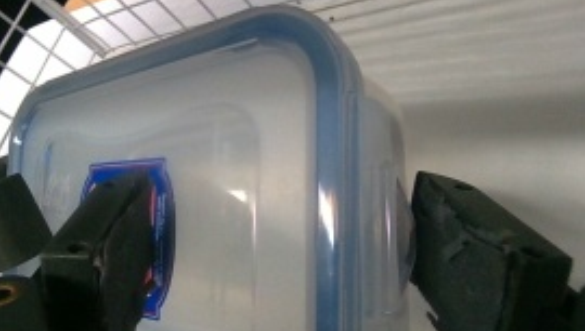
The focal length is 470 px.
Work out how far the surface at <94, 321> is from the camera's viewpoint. around 2.5 in
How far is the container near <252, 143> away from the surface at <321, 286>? around 1.0 in
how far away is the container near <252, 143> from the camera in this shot around 3.2 in
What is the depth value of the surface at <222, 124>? around 3.3 in
